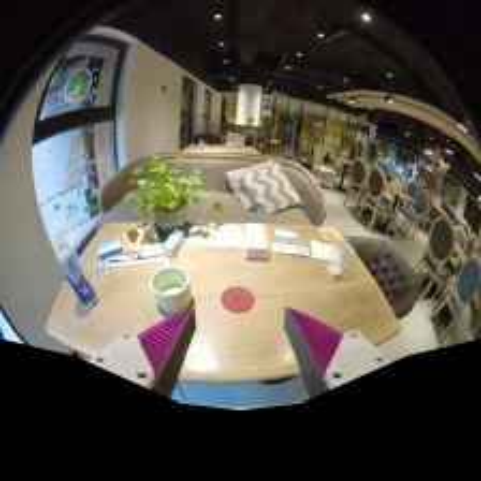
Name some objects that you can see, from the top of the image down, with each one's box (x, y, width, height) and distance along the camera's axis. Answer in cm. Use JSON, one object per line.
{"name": "green potted plant", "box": [122, 155, 86, 79], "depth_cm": 60.4}
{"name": "gray sofa", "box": [99, 155, 227, 70], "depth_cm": 157.4}
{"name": "round back chair", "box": [352, 159, 15, 28], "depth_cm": 246.4}
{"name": "gray zigzag pillow", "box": [240, 163, 65, 52], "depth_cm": 140.9}
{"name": "round back chair", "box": [367, 167, 20, 33], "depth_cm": 201.2}
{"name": "blue and white box", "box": [99, 238, 23, 22], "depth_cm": 57.7}
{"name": "clear glass cup", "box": [326, 240, 30, 37], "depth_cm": 54.5}
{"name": "light green cup", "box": [150, 266, 41, 50], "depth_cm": 48.7}
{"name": "red round coaster", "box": [221, 288, 32, 26], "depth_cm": 49.6}

